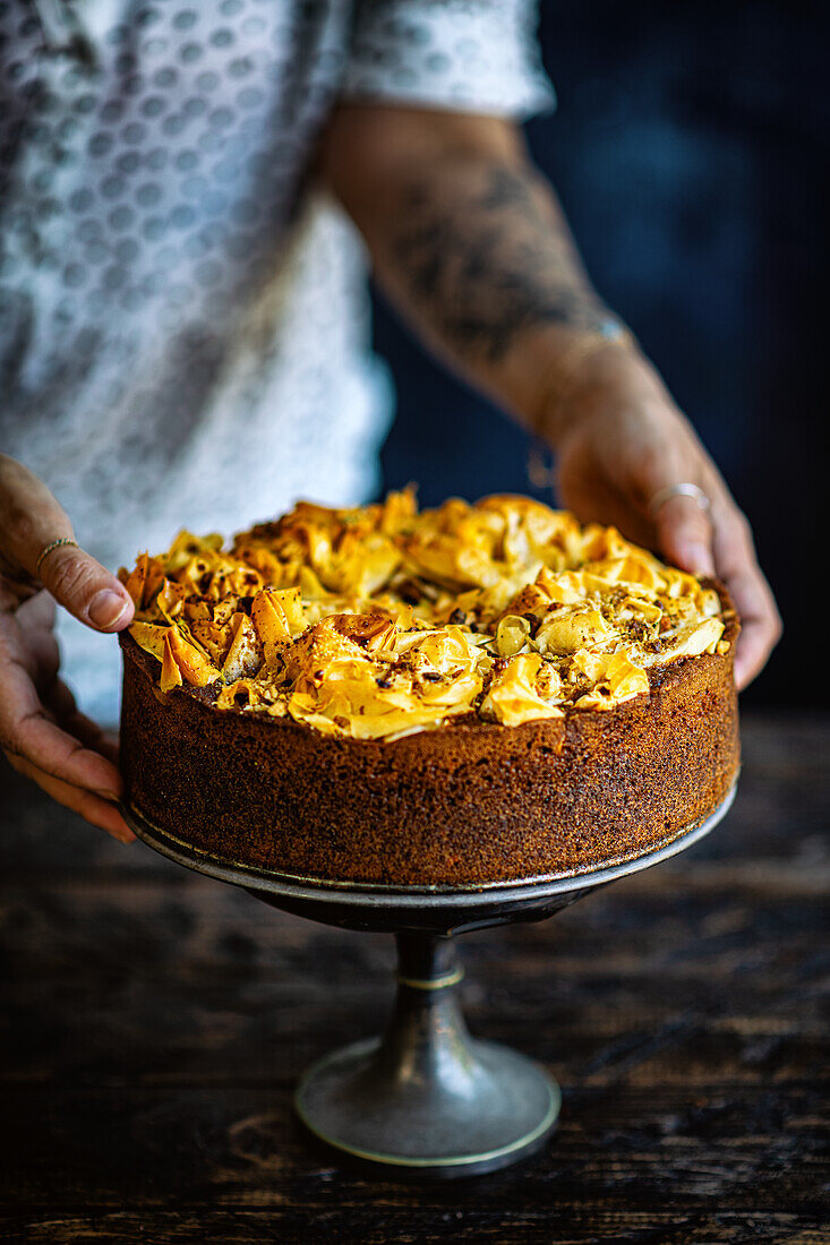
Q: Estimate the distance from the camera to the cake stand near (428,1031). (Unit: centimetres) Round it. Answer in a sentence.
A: Relative to the camera, the cake stand near (428,1031) sits at a depth of 80 centimetres.
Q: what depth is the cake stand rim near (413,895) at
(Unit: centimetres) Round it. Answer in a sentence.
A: The estimated depth of the cake stand rim near (413,895) from the camera is 66 centimetres.
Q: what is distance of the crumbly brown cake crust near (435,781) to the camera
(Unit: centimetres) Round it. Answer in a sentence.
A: The range from the camera to the crumbly brown cake crust near (435,781) is 65 centimetres.
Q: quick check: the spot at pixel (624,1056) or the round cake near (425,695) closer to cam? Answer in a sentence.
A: Checking the spot at pixel (624,1056) against the round cake near (425,695), the one with less depth is the round cake near (425,695).
